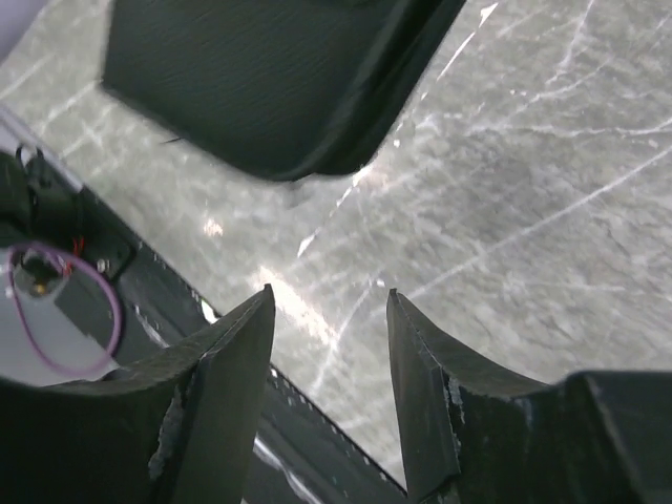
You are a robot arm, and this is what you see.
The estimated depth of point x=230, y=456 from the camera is 0.095 metres.
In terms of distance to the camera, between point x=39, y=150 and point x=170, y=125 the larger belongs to point x=39, y=150.
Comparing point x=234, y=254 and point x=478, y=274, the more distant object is point x=234, y=254.
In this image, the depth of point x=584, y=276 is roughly 0.367 metres.
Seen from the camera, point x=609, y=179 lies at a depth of 0.372 metres.
